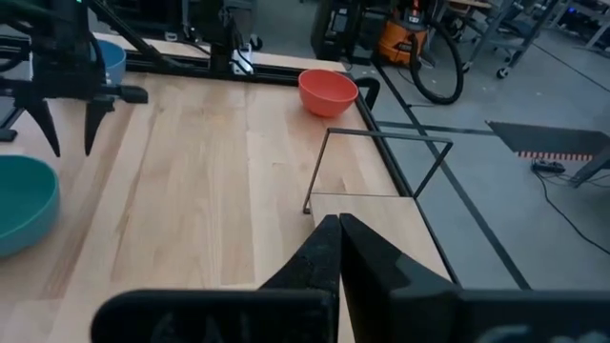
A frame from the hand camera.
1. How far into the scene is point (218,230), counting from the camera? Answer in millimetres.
479 millimetres
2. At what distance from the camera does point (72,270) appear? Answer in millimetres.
392 millimetres
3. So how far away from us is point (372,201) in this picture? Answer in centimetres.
53.6 centimetres
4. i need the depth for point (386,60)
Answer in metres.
3.147 metres
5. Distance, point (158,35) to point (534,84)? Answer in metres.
4.115 metres
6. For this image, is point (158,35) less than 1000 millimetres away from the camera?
no
